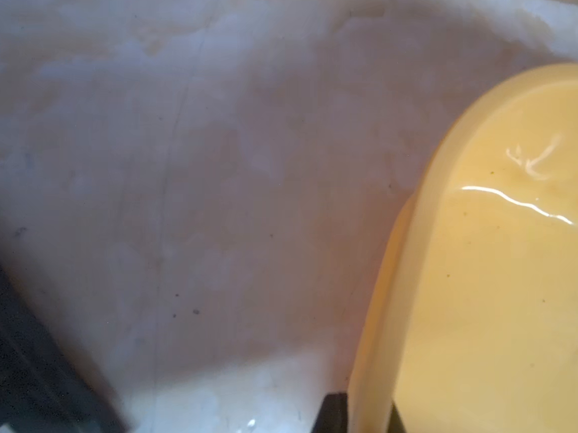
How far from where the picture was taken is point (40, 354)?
11.8cm

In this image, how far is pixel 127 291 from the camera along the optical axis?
0.128 meters

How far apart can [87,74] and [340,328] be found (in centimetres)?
12.5

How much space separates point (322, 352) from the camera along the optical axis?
13.7 centimetres

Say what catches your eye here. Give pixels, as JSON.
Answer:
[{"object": "box wall", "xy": [402, 313]}]

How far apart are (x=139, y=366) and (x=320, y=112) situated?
11.0 cm

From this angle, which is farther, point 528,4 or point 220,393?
point 528,4

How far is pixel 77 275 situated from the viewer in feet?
0.413

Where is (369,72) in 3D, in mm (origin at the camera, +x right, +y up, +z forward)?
(36, 59, 146)

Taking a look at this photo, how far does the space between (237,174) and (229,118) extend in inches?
0.80

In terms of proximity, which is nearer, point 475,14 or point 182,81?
point 182,81

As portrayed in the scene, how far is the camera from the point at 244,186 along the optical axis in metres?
0.136

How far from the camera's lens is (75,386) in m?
0.119

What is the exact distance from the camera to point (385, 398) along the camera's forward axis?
6.8 centimetres

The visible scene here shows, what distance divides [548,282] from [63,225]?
188mm

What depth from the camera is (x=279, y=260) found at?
0.447ft

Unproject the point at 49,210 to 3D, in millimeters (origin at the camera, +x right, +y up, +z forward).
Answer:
(-75, 2, 126)
